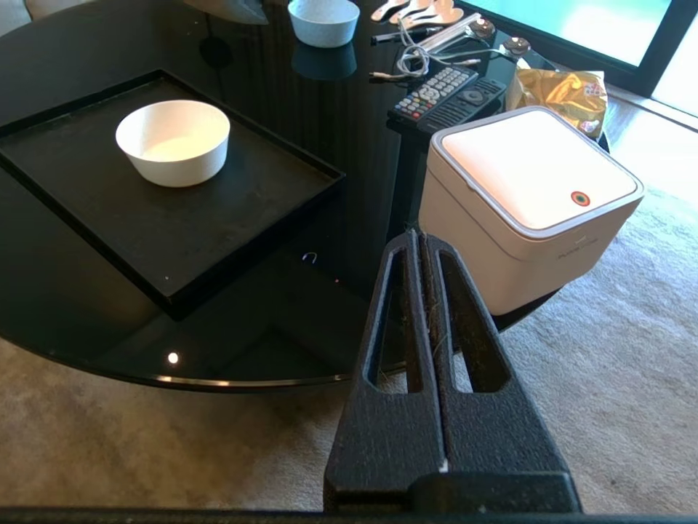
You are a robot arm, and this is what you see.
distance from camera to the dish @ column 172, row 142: 58 cm
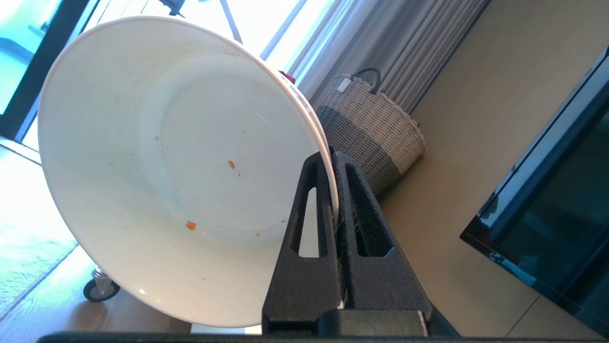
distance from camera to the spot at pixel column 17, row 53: 139 cm
